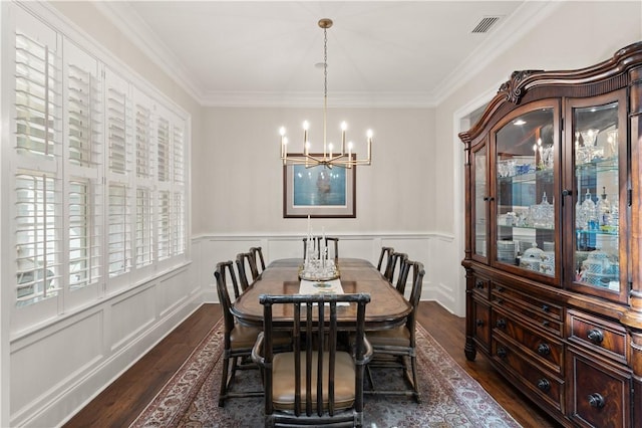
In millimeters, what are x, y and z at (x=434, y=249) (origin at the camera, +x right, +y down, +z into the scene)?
(1658, 519, 4852)

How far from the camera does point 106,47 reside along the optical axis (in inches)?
102

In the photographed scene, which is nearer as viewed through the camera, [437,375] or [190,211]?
[437,375]

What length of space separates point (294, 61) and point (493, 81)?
211 cm

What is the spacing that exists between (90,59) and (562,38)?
3.47 m

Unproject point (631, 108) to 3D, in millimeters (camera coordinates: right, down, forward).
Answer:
(1414, -482, 1517)

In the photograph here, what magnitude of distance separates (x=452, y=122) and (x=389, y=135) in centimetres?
89

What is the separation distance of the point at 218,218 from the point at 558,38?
424 cm

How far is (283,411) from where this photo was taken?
1620 millimetres

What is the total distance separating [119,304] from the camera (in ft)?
8.97

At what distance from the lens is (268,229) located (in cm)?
485

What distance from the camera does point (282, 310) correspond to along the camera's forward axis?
2.04 metres

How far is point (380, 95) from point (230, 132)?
2226 millimetres

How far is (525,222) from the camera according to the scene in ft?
7.75

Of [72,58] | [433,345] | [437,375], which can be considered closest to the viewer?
[72,58]

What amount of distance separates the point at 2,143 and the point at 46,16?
0.88 metres

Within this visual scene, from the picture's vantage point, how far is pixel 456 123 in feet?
13.9

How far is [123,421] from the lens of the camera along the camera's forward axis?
212 cm

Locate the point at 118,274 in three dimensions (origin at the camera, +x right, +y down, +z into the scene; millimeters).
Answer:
(-1664, 500, 2742)

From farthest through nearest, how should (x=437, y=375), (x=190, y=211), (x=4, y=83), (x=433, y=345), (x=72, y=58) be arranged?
(x=190, y=211) → (x=433, y=345) → (x=437, y=375) → (x=72, y=58) → (x=4, y=83)

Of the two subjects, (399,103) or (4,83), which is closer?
(4,83)

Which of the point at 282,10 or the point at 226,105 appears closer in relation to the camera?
the point at 282,10

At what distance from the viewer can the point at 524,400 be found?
7.72 ft
